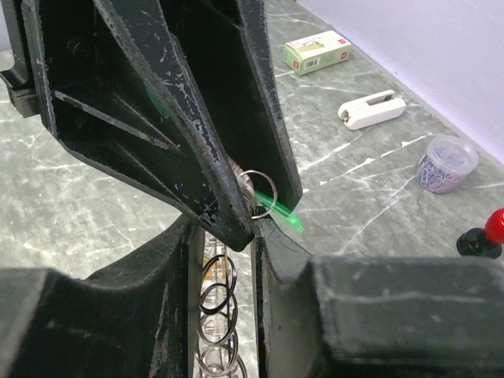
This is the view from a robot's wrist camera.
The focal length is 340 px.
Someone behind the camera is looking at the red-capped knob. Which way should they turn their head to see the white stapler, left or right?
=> left
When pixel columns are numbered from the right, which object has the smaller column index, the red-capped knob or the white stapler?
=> the red-capped knob
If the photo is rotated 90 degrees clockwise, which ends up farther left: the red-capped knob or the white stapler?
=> the red-capped knob
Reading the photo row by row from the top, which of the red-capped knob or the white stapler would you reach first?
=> the white stapler
